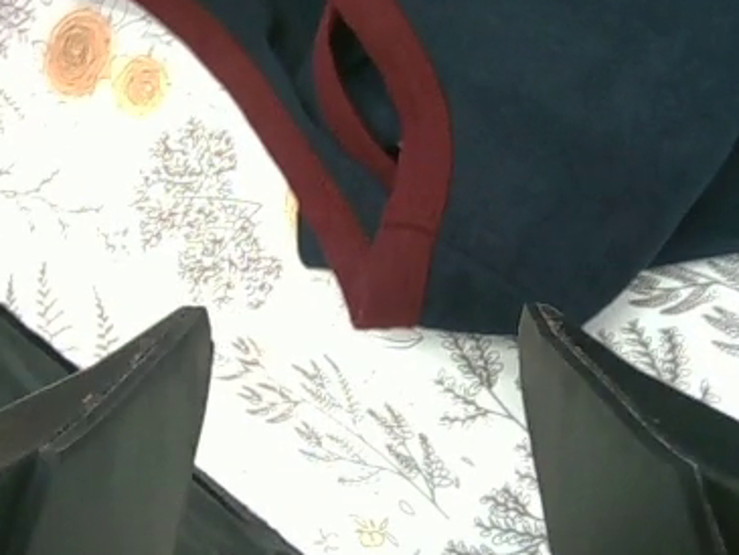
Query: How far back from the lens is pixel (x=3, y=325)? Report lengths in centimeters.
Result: ~35.7cm
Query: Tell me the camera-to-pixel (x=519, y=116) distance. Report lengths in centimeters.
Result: ~22.5cm
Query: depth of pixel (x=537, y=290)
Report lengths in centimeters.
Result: ~22.2cm
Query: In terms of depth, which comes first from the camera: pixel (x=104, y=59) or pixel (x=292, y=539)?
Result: pixel (x=292, y=539)
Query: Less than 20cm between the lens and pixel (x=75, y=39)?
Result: no
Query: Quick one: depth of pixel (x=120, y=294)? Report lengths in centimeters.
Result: ~32.7cm
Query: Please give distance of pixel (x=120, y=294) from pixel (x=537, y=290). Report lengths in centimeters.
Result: ~18.2cm
